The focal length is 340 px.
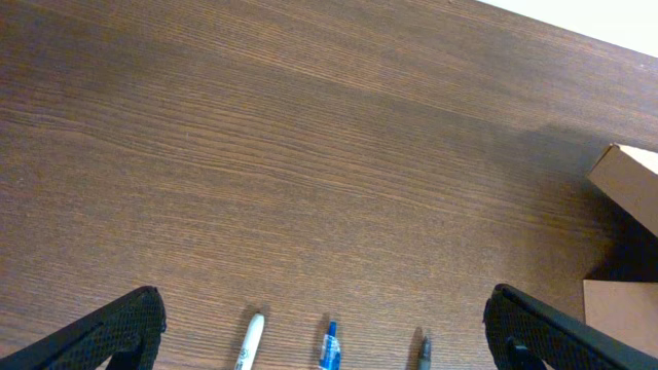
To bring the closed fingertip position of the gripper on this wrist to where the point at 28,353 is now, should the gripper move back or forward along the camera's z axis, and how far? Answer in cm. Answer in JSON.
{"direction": "back", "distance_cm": 3.6}

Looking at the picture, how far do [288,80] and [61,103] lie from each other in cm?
18.3

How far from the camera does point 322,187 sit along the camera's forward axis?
0.29m

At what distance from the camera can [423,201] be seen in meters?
0.31

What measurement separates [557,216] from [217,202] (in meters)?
0.33

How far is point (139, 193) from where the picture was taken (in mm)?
259

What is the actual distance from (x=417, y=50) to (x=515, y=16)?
0.15 meters

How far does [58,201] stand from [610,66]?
0.59 meters

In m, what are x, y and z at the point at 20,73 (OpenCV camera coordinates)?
(-0.244, -0.089, 0.260)

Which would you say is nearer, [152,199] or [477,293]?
[152,199]

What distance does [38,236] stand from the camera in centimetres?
23.8

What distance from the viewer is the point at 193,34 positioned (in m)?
0.30

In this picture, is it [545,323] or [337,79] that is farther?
[337,79]

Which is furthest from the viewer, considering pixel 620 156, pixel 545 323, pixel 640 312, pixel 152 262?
pixel 620 156

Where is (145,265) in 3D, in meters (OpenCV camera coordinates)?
(-0.138, 0.060, 0.248)

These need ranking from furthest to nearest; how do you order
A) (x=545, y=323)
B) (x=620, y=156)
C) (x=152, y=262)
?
(x=620, y=156), (x=152, y=262), (x=545, y=323)

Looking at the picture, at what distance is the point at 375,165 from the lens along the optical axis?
307mm

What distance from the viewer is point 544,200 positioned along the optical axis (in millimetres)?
338

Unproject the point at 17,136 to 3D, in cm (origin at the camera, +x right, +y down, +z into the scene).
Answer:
(-23.6, -3.8, 25.0)

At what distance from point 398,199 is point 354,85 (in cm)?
11.7

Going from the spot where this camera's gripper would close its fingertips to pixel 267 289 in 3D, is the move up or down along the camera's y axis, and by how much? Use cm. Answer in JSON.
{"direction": "down", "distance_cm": 4.8}

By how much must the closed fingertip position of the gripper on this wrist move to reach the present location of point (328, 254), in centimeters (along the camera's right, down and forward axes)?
(0.0, 2.3, 18.4)

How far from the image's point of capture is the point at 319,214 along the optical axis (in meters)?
0.28

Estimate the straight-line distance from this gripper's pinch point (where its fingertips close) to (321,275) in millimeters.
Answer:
183

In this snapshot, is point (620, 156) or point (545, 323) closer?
point (545, 323)

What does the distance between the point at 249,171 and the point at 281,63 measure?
0.11 m

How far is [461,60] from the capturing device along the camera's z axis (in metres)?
0.36
